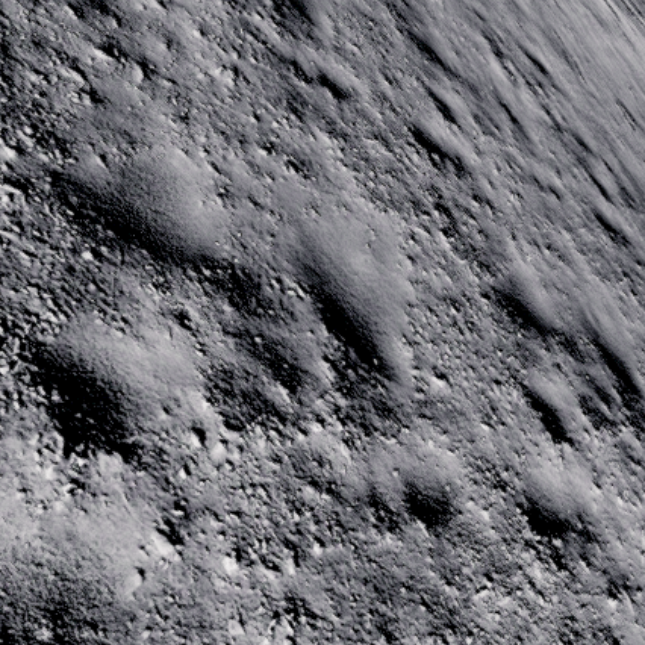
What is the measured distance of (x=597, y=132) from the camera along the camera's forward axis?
33.3 ft

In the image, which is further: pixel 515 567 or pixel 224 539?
pixel 515 567

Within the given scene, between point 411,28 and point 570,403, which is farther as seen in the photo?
point 411,28

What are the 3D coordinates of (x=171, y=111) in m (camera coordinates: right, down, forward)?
(-1.12, -1.57, 3.57)

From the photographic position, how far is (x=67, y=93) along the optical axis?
10.1ft

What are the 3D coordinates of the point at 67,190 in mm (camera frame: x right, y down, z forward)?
(-1499, -778, 2803)

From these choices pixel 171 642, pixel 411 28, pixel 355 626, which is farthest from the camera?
pixel 411 28

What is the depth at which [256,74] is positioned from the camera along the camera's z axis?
4.38 m

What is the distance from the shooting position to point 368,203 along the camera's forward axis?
14.8 feet

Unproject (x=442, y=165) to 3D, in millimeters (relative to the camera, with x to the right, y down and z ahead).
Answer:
(1395, -1826, 5678)

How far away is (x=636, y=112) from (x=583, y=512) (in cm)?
1300

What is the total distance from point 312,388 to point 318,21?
443 centimetres

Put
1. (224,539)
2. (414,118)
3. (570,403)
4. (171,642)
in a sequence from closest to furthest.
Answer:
(171,642) → (224,539) → (570,403) → (414,118)

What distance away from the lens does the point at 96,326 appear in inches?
101

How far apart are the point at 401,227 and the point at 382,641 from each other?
132 inches

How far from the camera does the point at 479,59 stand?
7.97m

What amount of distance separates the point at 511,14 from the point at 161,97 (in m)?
9.79

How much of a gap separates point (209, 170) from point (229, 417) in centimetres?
185

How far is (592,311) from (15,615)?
258 inches

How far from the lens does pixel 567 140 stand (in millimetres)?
8788

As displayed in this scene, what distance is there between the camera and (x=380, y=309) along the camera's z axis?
3.99m

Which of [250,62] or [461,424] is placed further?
[250,62]

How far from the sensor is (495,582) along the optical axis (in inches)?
136
